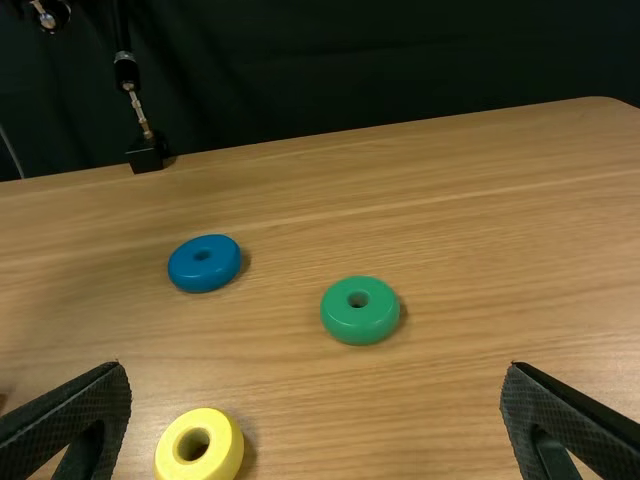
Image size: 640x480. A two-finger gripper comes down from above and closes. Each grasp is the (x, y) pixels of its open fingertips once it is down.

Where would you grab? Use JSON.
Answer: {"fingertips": [[159, 286], [251, 251]]}

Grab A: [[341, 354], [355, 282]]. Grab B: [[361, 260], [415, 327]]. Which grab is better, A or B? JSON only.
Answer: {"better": "A", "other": "slips"}

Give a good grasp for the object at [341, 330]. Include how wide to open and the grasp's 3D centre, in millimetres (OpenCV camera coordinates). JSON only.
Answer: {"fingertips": [[307, 319], [413, 312]], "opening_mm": 79, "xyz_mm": [35, 56, 291]}

